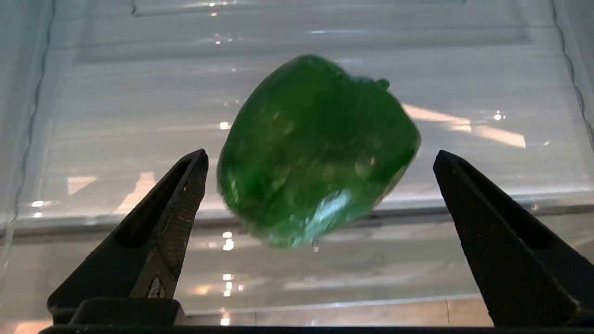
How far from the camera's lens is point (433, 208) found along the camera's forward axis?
0.209 metres

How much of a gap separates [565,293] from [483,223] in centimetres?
2.7

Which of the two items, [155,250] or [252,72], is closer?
[155,250]

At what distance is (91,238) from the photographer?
209 millimetres

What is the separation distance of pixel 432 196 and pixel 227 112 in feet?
0.514

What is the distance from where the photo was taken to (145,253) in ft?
0.237

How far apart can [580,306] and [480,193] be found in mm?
38

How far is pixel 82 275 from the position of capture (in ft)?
0.216

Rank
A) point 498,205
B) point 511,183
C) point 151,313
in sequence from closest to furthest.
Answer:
point 151,313, point 498,205, point 511,183

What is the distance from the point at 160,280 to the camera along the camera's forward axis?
0.077 meters

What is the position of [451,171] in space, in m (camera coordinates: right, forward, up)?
(0.056, 0.109, -0.001)

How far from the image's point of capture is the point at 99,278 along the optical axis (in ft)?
0.214

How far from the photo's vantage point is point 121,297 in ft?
0.201

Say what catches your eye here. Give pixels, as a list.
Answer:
- green bell pepper (315, 153)

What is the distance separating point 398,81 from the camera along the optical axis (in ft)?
0.724

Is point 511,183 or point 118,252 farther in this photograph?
point 511,183

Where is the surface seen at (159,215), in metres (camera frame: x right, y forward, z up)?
(-0.041, 0.087, -0.014)
